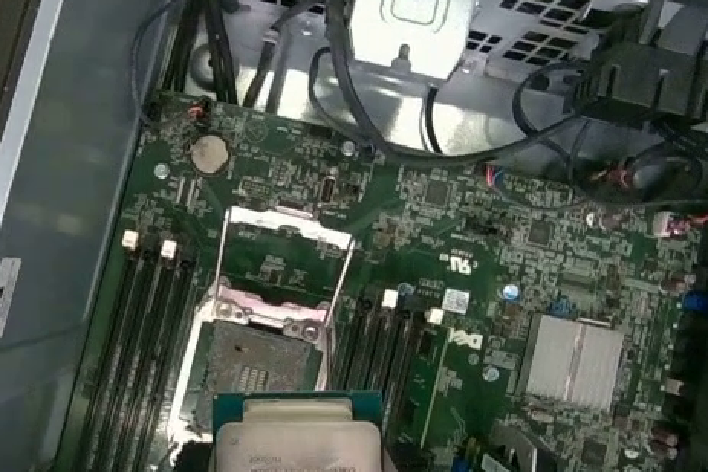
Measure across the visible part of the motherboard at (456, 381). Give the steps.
Real size ≈ 30.1 cm
Endpoints: (98, 298), (658, 429)
Apparent size = sqrt((658 - 98)^2 + (429 - 298)^2) = 575 px
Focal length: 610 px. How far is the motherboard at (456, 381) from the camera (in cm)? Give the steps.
Depth = focal length * real size / apparent size = 610 * 30.1 / 575 = 31.9 cm
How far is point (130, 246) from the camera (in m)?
0.306
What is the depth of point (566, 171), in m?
0.333
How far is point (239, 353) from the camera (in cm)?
31.7
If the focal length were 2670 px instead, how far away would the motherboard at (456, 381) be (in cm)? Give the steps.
Depth = focal length * real size / apparent size = 2670 * 30.1 / 575 = 139.8 cm
